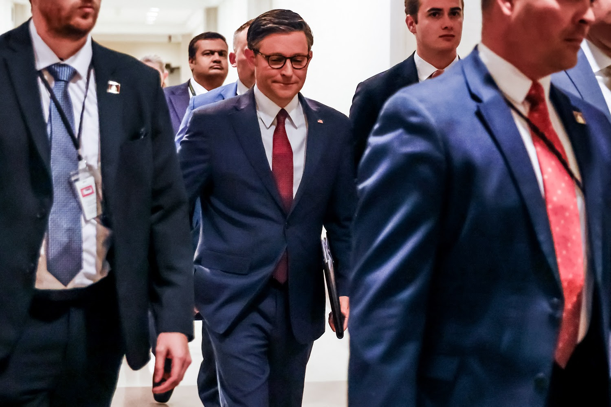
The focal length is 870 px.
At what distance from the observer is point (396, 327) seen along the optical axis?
1507mm

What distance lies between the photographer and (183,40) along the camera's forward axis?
2912 cm

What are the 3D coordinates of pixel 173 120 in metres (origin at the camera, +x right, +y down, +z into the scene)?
(-0.90, -0.57, 6.00)

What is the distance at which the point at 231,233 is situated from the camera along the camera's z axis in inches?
130

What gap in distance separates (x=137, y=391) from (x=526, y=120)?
4065 millimetres

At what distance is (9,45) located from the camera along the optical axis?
2189 mm

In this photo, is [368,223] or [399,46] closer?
[368,223]

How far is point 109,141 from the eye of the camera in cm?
219

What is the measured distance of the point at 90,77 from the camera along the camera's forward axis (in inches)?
89.4

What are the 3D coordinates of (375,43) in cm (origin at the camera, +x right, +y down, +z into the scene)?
(59, -136, 740)

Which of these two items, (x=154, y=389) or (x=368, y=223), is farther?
(x=154, y=389)

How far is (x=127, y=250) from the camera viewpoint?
222 centimetres

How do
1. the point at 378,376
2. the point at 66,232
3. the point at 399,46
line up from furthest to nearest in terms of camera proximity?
the point at 399,46
the point at 66,232
the point at 378,376

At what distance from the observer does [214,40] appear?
6.89 metres

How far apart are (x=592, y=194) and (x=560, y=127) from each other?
168 millimetres

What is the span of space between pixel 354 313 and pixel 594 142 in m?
0.58

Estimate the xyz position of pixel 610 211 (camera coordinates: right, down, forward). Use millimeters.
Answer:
(581, 14, 1664)

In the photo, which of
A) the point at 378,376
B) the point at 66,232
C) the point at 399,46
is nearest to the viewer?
the point at 378,376

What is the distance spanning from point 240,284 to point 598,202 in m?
1.87

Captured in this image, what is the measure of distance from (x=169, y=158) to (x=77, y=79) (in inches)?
12.7

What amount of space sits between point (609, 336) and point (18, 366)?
1.37m

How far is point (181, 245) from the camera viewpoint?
2373 mm

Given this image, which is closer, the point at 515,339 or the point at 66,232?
the point at 515,339
